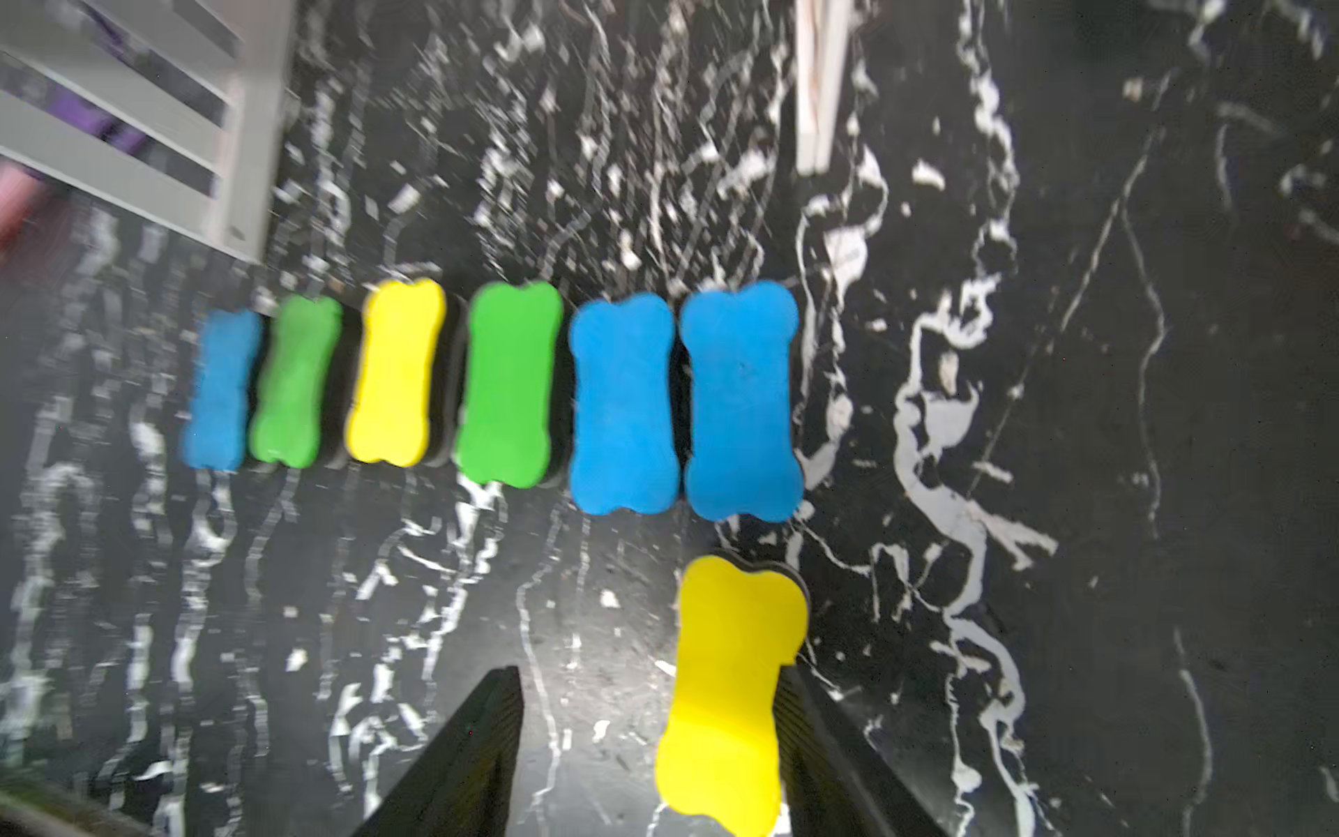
1. Please tell me the depth of the yellow eraser @ (406, 309) as seen from the camera.
0.194 m.
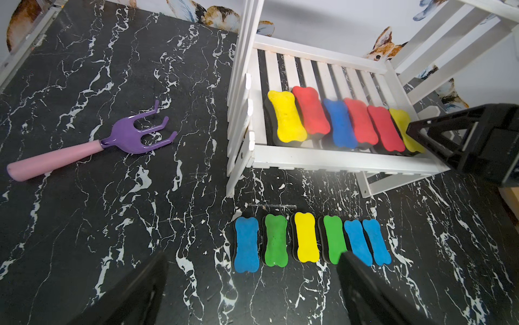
2. Please tell me the depth of the blue eraser @ (246, 225) as seen from the camera.
0.281 m.
